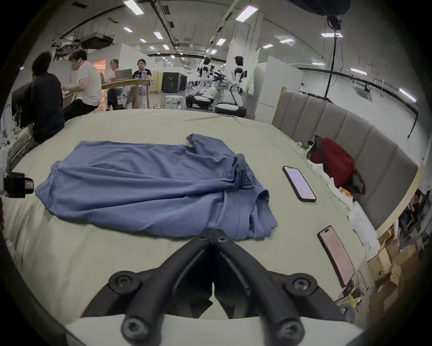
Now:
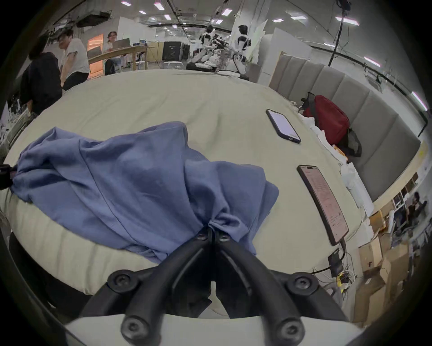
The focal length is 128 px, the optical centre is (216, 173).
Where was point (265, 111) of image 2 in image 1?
[282, 168]
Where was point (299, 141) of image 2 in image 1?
[315, 200]
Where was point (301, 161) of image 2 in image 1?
[319, 225]
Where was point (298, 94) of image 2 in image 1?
[303, 133]
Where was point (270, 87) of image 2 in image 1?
[273, 125]
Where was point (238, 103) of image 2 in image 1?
[258, 163]
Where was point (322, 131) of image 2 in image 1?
[332, 178]
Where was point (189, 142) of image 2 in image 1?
hidden
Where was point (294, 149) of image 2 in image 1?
[313, 212]
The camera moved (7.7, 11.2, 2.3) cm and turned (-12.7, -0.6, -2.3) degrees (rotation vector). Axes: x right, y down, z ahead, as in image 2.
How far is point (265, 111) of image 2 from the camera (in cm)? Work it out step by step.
Match in image 1: (282, 168)
Lens distortion: too large to triangulate
Depth ≈ 38.4 cm
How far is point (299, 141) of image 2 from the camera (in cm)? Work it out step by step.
Match in image 1: (315, 200)
Lens distortion: too large to triangulate
Depth ≈ 29.5 cm
